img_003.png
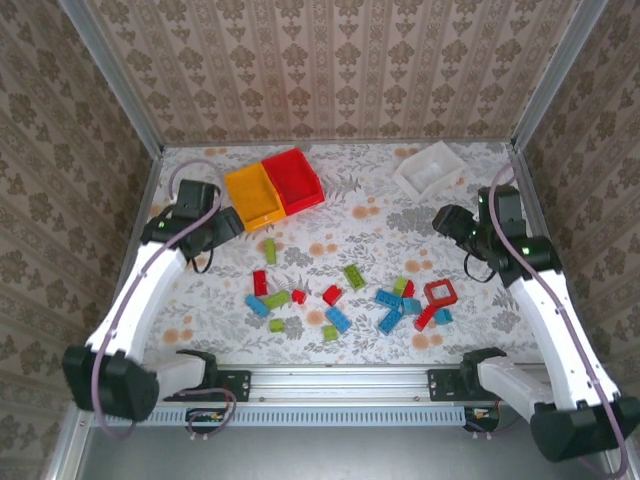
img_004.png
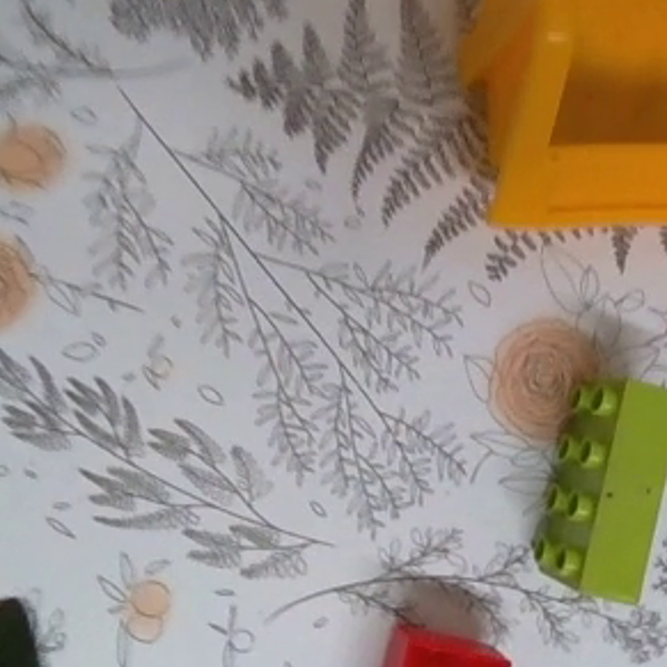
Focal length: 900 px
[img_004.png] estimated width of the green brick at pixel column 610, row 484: 0.036 m
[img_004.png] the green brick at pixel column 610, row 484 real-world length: 0.062 m
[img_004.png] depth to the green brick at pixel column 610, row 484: 0.258 m
